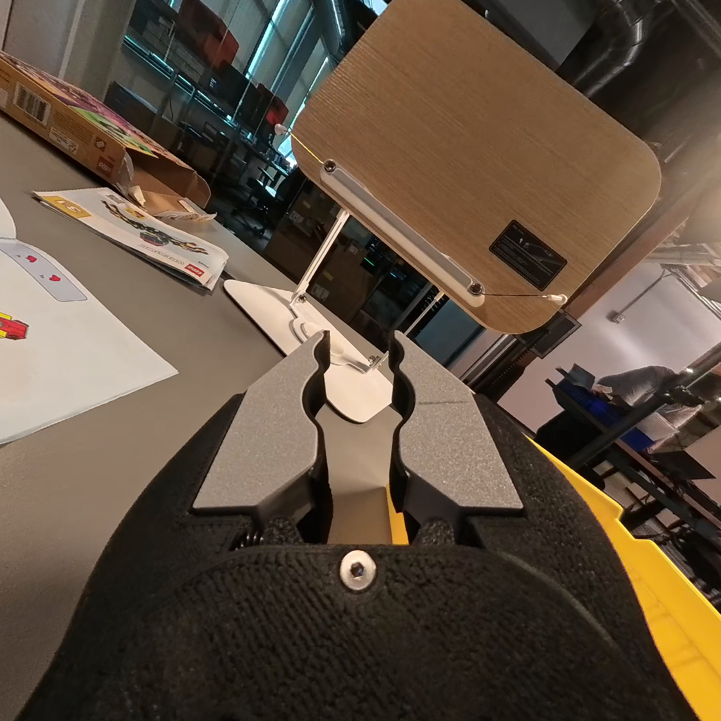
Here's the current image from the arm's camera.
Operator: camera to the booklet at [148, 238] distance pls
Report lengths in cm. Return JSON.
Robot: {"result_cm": 30}
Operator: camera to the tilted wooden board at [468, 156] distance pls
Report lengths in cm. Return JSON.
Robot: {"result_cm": 31}
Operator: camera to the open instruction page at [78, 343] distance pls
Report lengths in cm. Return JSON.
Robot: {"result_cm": 17}
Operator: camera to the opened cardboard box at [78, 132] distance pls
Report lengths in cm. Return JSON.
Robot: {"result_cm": 31}
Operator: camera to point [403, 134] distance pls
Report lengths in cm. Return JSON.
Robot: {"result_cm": 31}
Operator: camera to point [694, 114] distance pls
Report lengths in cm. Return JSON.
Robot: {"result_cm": 223}
